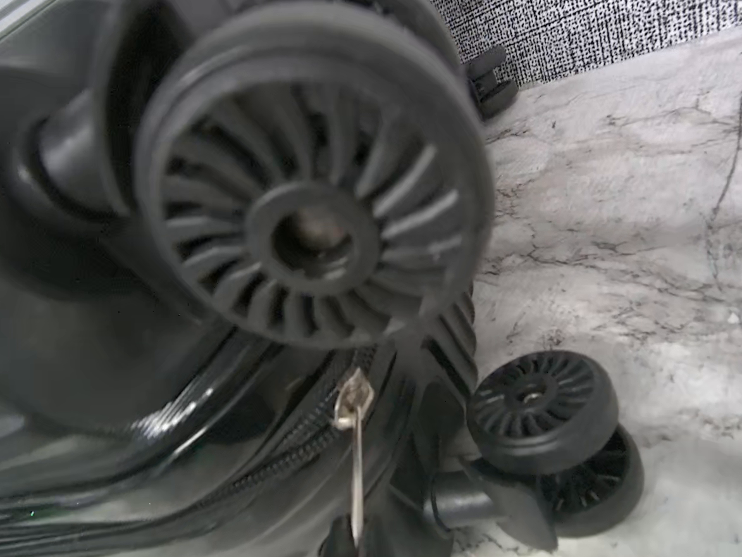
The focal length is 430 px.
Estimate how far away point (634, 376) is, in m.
0.18
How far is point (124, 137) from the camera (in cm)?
6.2
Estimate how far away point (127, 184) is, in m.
0.06
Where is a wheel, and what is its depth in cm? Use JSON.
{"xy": [544, 404], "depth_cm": 13.8}
